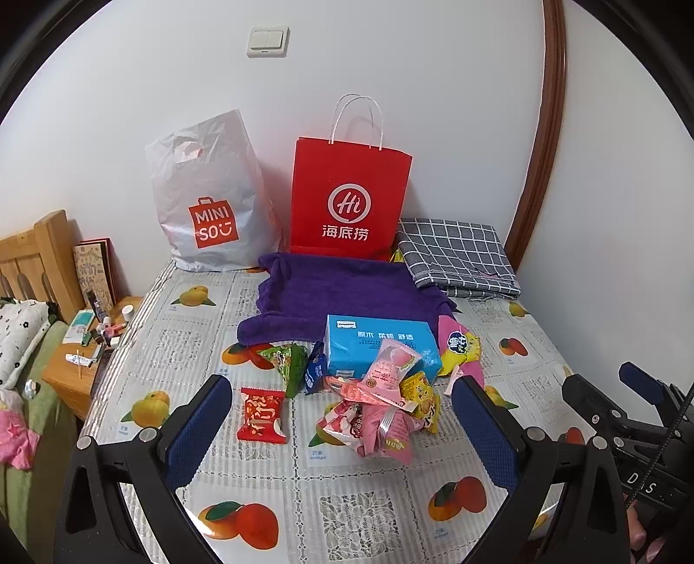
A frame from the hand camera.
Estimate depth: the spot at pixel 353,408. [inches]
Approximately 12.0 inches.
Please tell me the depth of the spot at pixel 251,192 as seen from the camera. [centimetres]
Approximately 43.5 centimetres.
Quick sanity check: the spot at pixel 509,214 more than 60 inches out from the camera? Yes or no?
No.
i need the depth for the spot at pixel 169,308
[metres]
Approximately 0.410 metres.
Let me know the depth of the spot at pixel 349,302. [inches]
Approximately 19.7 inches.
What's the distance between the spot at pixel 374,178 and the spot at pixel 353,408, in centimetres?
Approximately 40.9 centimetres.
